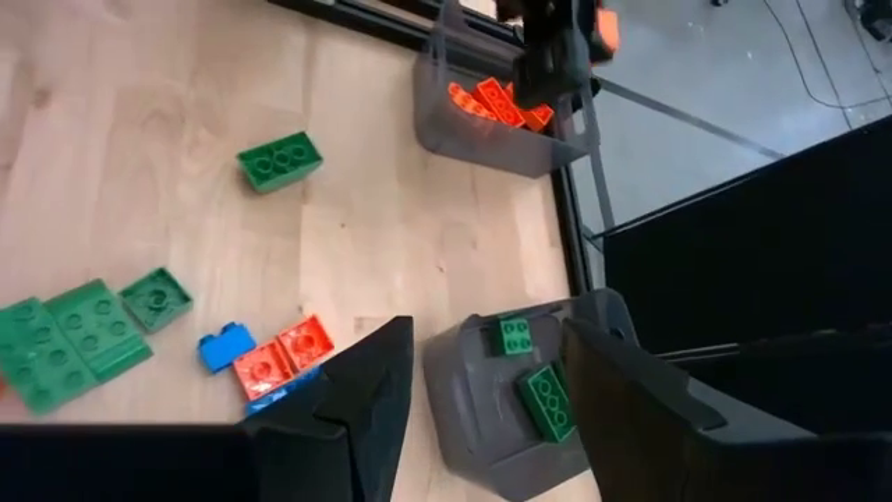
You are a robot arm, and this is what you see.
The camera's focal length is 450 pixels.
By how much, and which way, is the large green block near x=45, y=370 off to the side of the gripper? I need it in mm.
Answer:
left 248 mm
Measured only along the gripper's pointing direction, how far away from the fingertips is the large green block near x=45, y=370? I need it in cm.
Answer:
~12.4 cm
